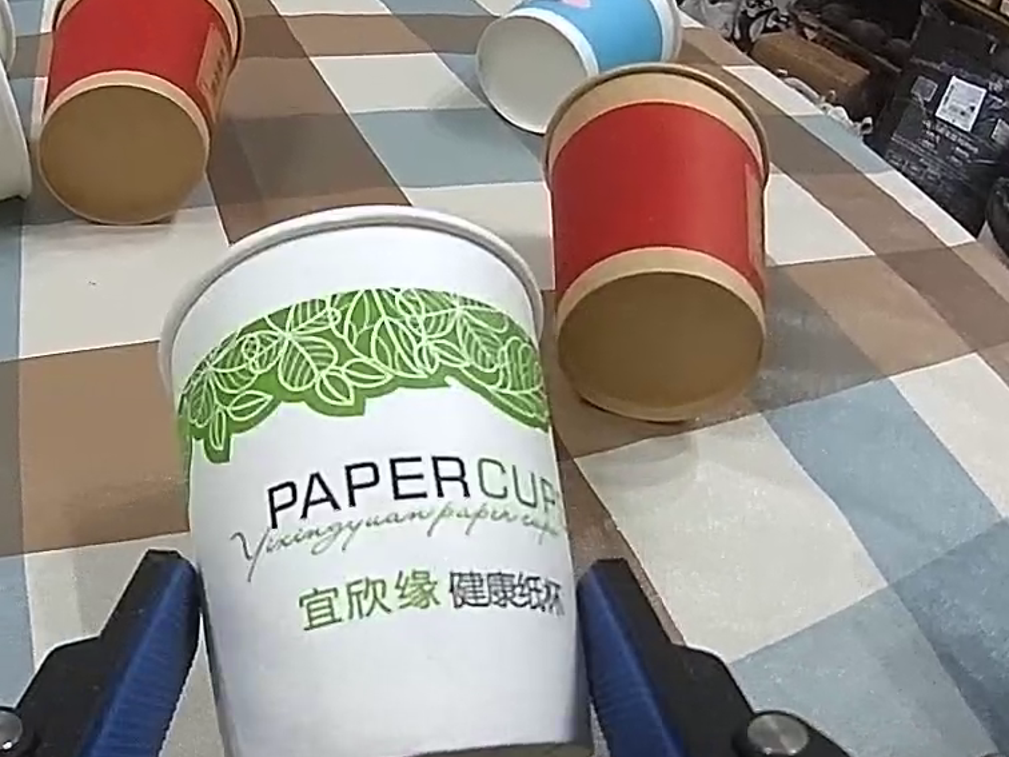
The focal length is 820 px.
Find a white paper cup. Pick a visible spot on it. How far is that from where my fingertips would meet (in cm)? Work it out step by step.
Where the fingertips would meet: at (387, 583), depth ≈ 13.1 cm
White paper cup: at (394, 509), depth ≈ 10.5 cm
Forward = object depth - fingertip depth = 10.5 - 13.1 = -2.6 cm
Right of the fingertips ≈ 0.1 cm
Down from the fingertips ≈ -1.7 cm
Distance = √(forward² + right² + down²) = √((-2.6)² + 0.1² + (-1.7)²) = 3.1 cm
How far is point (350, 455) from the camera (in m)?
0.110
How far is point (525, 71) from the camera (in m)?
0.315
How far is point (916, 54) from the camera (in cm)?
133.5
